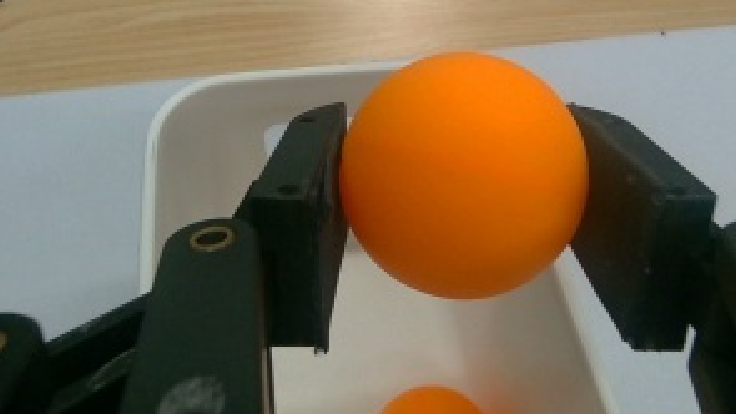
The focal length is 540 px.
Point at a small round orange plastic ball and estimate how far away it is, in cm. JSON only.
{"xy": [462, 153], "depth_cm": 8.3}
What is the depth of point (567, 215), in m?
0.09
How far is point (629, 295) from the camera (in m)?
0.08
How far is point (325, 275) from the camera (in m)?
0.08
